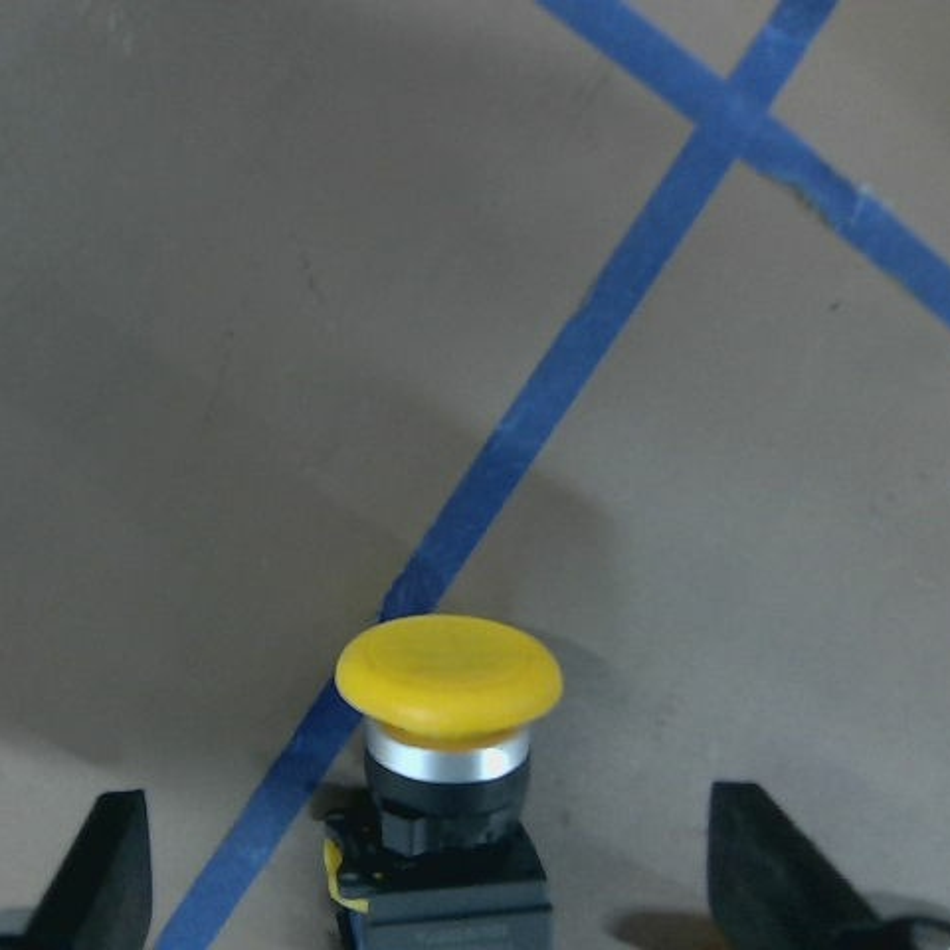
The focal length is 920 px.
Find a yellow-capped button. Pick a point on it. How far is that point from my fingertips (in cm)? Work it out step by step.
Where the fingertips would meet: at (421, 807), depth ≈ 16.0 cm
Yellow-capped button: at (444, 677), depth ≈ 15.1 cm
Ahead = object depth − fingertip depth = 15.1 − 16.0 = -0.9 cm
Right of the fingertips ≈ 0.3 cm
Down from the fingertips ≈ -2.5 cm
Total distance = √(ahead² + right² + down²) = √((-0.9)² + 0.3² + (-2.5)²) = 2.7 cm
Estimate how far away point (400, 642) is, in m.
0.163
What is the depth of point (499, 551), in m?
0.180
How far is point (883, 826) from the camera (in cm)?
20.1
